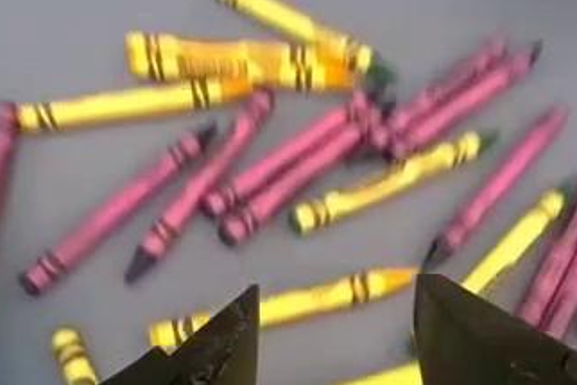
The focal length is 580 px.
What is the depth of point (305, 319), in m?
0.198
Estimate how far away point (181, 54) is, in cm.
23.9
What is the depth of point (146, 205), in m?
0.216
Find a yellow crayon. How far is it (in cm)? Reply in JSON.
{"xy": [335, 205], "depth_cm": 21.1}
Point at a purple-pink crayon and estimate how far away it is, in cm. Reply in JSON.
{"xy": [61, 258], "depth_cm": 19.9}
